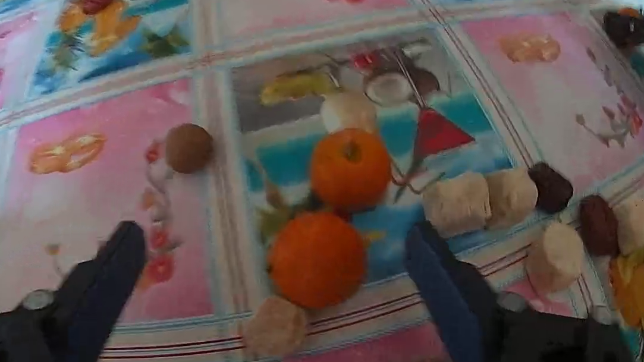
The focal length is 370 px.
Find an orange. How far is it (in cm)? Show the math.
Position in the image: (319, 255)
Edges: (268, 260), (366, 260)
Apparent span = 366 - 268 = 98 px
Real span: about 3.2 cm
Depth = focal length * real span / apparent span = 370 * 3.2 / 98 = 12.1 cm
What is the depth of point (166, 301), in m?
0.132
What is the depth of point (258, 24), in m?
0.221
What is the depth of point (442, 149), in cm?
15.7
